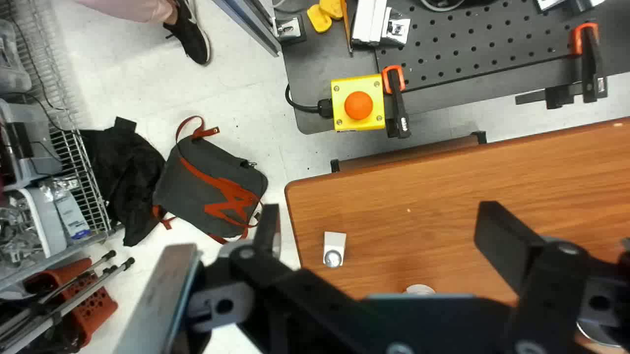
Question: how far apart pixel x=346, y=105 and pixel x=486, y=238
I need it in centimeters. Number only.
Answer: 38.3

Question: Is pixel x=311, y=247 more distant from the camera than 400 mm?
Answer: Yep

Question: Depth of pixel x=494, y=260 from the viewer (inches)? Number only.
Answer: 5.8

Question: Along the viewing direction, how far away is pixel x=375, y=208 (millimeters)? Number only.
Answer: 598

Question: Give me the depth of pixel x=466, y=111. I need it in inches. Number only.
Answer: 51.9

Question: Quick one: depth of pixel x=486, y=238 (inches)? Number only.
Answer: 6.1

